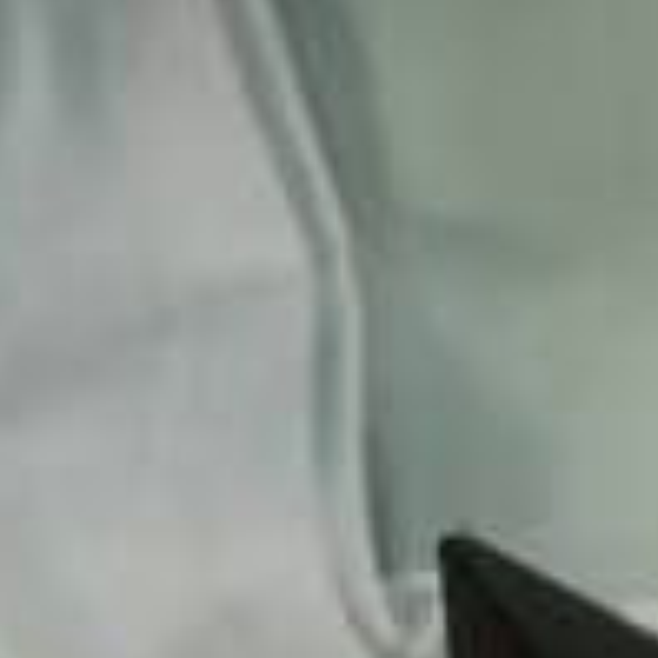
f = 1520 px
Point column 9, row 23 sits 21 centimeters from the camera.
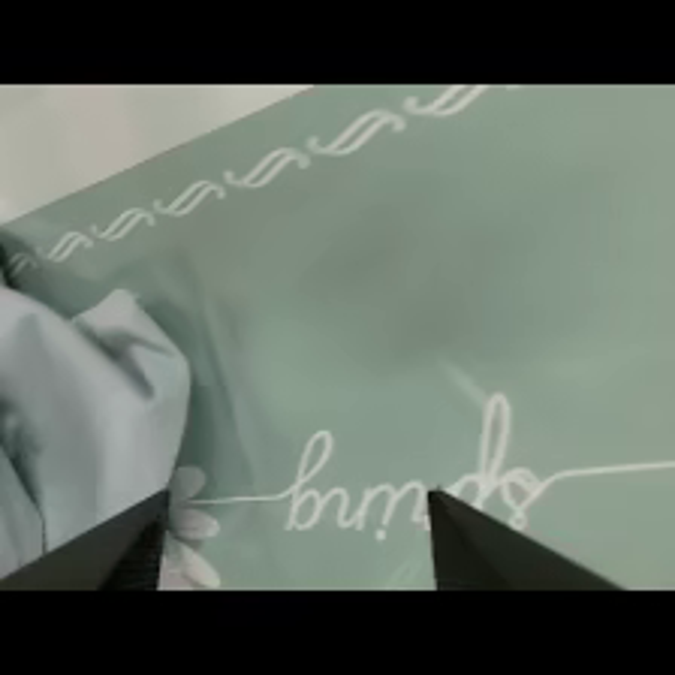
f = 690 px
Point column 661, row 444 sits 20 centimeters from the camera.
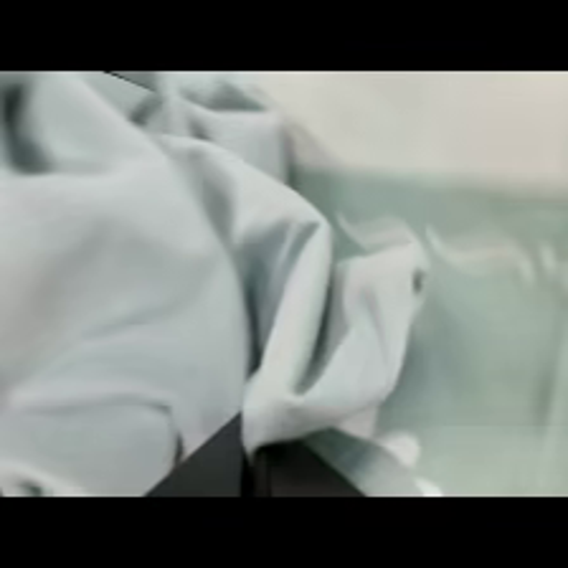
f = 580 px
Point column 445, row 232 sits 19 centimeters from the camera.
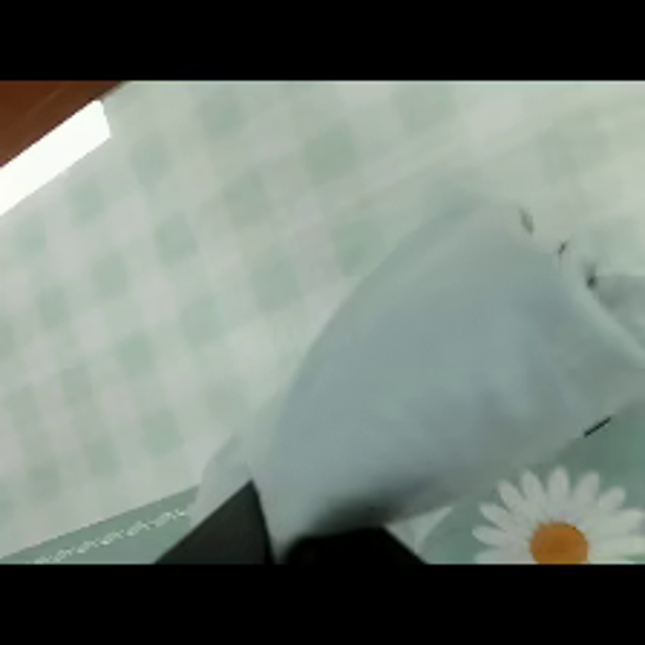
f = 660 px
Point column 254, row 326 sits 58 centimeters from the camera.
